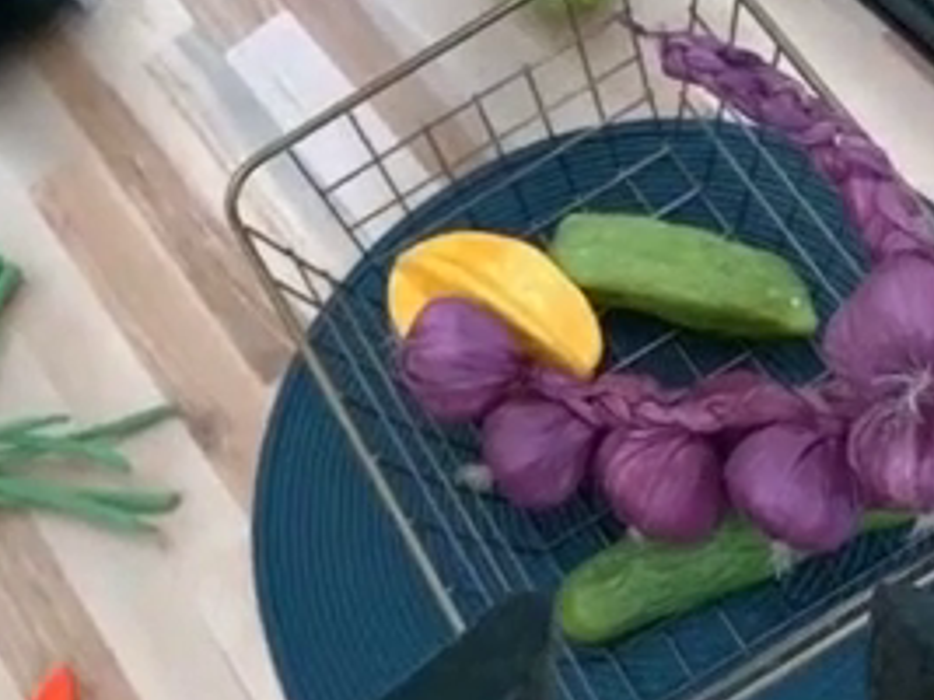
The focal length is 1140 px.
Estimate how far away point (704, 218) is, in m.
0.56
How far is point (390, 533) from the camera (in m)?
0.53
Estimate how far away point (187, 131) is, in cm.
61.7
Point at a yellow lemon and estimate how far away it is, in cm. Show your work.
Location: (487, 267)
Edge pixels: (394, 271), (595, 318)
Apparent span = sqrt((595 - 394)^2 + (318 - 271)^2) = 206 px
True span: about 9.2 cm
Distance from the camera = focal length * true span / apparent span = 1140 * 9.2 / 206 = 50.9 cm
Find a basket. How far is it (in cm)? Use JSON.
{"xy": [533, 124], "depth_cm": 58.7}
